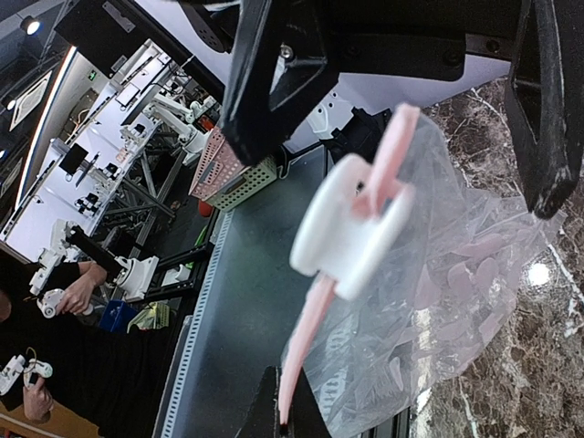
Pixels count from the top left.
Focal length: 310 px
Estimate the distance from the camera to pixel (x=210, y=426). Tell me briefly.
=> Roughly 0.5m.
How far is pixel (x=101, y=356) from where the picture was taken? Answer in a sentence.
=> The depth is 0.8m.
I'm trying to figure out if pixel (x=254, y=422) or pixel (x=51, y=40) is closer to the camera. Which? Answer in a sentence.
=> The closer one is pixel (x=254, y=422).
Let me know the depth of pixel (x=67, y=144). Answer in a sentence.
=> That's 2.9m.
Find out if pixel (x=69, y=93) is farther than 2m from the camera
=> yep
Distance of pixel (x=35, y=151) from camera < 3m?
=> nope
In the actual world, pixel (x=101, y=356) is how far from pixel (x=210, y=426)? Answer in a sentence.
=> I'd say 0.5m.
